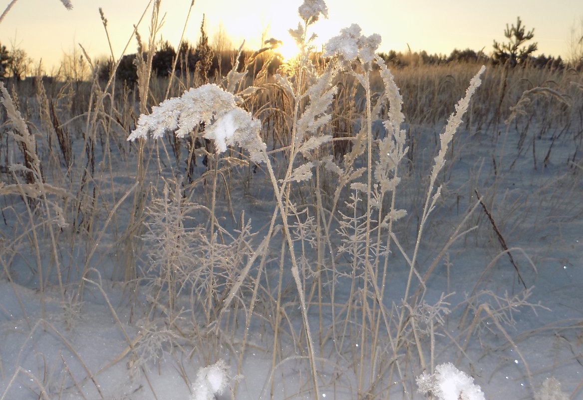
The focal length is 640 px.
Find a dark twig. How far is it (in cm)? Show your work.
Pixel: (500, 237)
Edge pixels: (475, 189), (525, 288)
Apparent size = √((525 - 475)² + (288 - 189)²) = 111 px
Real size ≈ 20.5 cm
Depth = focal length × real size / apparent size = 640 × 20.5 / 111 = 118.2 cm
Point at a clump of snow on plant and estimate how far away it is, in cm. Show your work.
Pixel: (205, 114)
Edge pixels: (141, 115), (260, 128)
Apparent size = √((260 - 141)² + (128 - 115)²) = 120 px
Real size ≈ 11.6 cm
Depth = focal length × real size / apparent size = 640 × 11.6 / 120 = 61.9 cm
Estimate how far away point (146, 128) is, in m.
0.59
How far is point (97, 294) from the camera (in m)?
1.26
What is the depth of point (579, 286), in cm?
131.2
